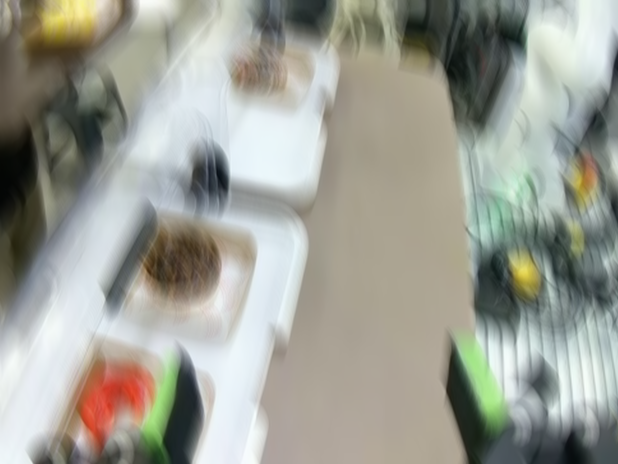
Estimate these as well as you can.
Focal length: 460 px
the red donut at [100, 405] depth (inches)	16
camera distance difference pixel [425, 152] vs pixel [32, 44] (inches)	10
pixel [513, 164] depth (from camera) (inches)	37
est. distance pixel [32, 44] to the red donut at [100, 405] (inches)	20
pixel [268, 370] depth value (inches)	20
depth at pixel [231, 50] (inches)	23
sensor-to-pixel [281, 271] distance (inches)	23
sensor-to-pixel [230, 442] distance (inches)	18
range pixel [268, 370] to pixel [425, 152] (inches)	20
